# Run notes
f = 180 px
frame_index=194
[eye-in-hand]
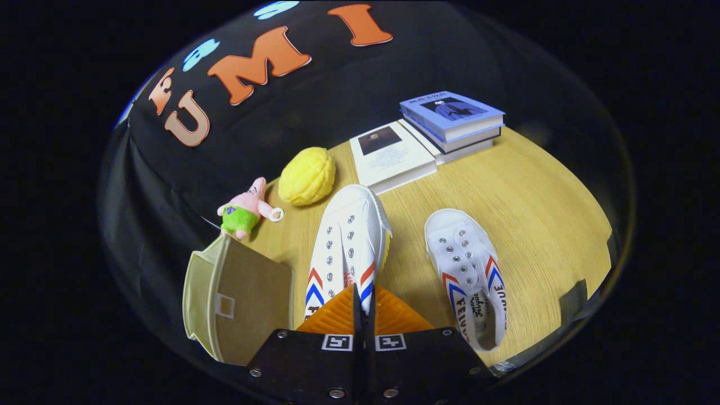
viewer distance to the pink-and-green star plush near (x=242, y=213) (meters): 0.445
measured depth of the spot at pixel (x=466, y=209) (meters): 0.284
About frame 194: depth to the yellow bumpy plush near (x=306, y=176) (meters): 0.394
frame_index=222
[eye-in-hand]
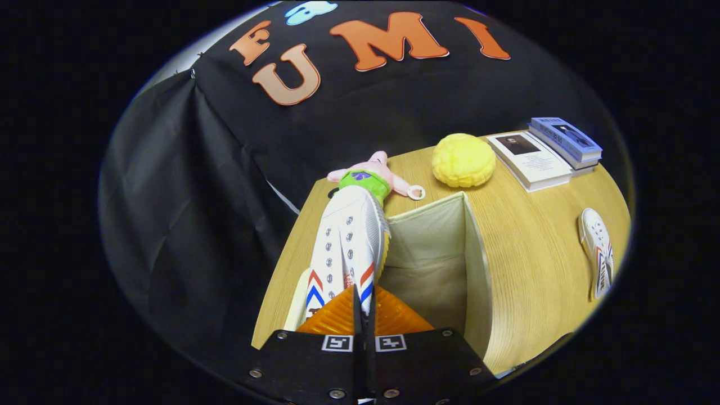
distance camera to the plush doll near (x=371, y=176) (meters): 0.423
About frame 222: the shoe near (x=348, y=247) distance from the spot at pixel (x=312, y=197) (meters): 0.589
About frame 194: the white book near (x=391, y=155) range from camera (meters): 0.410
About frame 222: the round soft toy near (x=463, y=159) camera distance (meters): 0.343
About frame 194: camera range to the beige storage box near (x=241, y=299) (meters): 0.195
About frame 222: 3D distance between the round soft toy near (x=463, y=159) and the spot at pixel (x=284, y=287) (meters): 0.550
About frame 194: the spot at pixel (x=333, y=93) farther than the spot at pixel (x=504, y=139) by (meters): 0.196
